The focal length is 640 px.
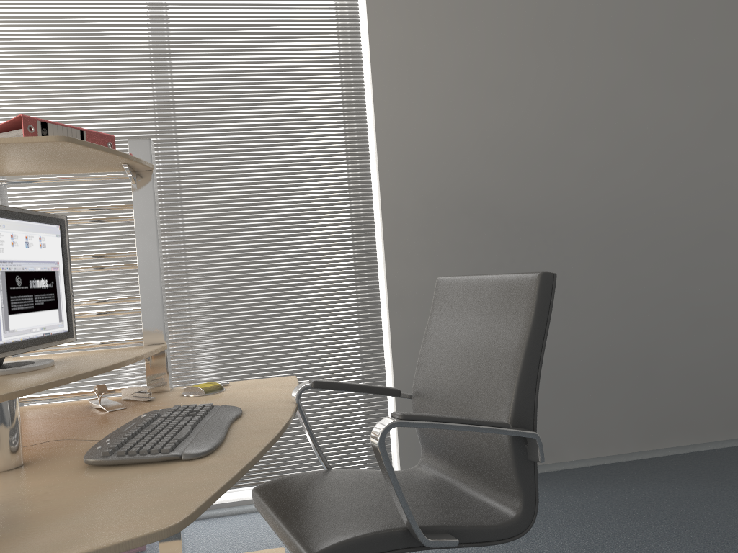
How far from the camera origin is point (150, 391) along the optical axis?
2090mm

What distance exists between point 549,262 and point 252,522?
190 centimetres

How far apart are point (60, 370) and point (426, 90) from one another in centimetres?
221

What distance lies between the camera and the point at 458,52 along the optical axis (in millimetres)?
3177

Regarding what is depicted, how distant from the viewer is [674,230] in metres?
3.39

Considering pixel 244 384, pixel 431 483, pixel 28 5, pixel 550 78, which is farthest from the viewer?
pixel 550 78

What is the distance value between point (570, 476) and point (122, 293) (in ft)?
7.61

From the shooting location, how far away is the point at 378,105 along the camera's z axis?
311 centimetres

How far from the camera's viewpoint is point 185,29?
3.01 metres

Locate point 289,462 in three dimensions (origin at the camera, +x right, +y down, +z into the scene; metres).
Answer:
(-0.39, 0.90, 3.09)

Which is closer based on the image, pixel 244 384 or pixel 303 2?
pixel 244 384

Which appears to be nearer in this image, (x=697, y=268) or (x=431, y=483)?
(x=431, y=483)

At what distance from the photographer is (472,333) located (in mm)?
1665

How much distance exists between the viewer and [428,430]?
70.6 inches

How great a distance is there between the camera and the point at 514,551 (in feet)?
7.79

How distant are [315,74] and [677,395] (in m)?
2.51

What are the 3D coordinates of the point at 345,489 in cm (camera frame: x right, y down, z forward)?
(-6, 53, 158)

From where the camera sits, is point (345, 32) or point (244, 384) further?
point (345, 32)

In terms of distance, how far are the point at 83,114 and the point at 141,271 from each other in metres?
1.25

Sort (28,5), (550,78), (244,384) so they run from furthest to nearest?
(550,78) > (28,5) > (244,384)

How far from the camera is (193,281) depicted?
3.02m

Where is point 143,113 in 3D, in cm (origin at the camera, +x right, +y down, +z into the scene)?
(-105, -76, 298)

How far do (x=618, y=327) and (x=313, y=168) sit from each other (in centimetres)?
177
